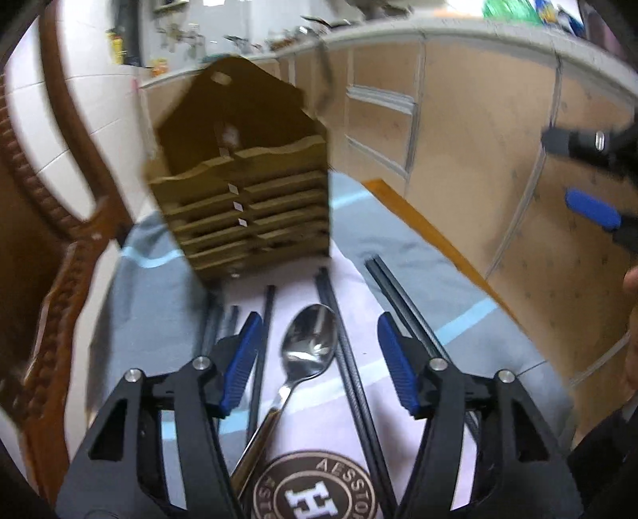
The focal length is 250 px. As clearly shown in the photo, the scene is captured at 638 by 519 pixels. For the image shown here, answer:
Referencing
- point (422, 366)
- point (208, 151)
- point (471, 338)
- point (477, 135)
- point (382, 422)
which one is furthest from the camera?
point (477, 135)

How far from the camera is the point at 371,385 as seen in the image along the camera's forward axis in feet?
0.51

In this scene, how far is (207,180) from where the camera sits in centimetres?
15.8

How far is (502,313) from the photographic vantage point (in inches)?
6.87

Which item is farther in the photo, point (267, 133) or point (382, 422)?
point (267, 133)

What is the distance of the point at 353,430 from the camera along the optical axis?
132 millimetres

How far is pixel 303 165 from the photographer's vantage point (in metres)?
0.18

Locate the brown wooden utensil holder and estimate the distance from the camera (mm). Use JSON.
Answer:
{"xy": [247, 191], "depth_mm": 178}

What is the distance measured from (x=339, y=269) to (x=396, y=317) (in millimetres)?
74

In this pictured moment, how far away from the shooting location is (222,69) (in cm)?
15.3

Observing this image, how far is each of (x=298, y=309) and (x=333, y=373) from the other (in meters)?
0.07

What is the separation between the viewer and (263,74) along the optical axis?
0.17 meters

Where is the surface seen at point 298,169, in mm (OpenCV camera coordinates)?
(-16, -64, 180)

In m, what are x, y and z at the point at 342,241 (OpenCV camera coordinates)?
(0.025, -0.013, 0.269)

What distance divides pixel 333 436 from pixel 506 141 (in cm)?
60.1

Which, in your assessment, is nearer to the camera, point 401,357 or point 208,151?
point 401,357

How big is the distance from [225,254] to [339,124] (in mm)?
1046

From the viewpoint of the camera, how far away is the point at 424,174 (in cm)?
67.9

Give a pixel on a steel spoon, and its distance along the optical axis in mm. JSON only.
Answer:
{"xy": [307, 347], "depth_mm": 178}
